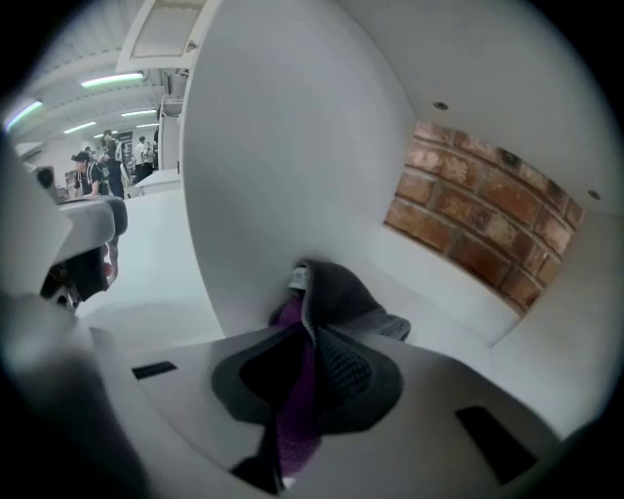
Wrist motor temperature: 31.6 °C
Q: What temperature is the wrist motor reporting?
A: 31.6 °C
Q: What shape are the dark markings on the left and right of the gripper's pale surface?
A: They are roughly rectangular strips.
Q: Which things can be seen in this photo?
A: There is a gripper, a grey and purple fabric item, white panels, a brick-patterned surface, ceiling lights and some people in the background.
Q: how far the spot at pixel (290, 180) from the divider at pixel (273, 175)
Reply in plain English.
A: roughly 1.0 cm
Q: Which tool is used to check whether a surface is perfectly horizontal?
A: A spirit level
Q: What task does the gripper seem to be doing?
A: Handling a piece of fabric
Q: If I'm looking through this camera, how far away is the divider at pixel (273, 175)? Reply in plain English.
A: Approximately 6.3 cm.
